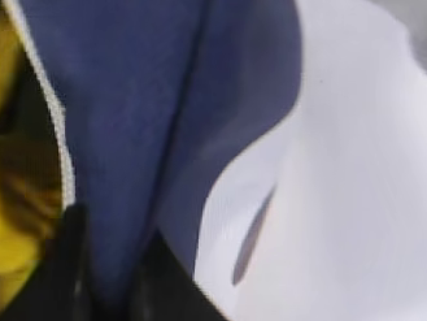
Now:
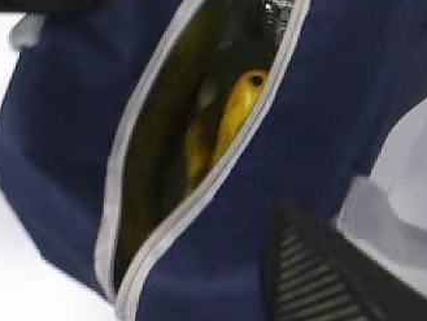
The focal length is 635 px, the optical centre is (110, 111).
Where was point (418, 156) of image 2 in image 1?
[301, 113]
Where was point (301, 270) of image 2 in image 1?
on the gripper
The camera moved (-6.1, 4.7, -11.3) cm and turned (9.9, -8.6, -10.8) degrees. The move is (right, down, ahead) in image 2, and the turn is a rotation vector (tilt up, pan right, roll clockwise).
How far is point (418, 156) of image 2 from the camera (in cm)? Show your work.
In image 1: (301, 113)
Lens distortion: small
Corrected for the turn = (301, 113) rotated by (-9.9, 8.6, 10.8) degrees = (401, 275)
Disparity in y = 275 - 156 = 119 px
Pixels from centre = 275 - 111 = 164 px
Depth = (focal length · move down - pixels from centre · move ahead) / disparity = (635 · 4.7 - 164 · (-11.3)) / 119 = (2984.5 - (-1853.2)) / 119 = 4837.7 / 119 = 40.7 cm
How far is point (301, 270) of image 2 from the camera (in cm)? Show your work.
In image 1: it moves with the camera, so can't triangulate
Estimated depth ≈ 10.0 cm
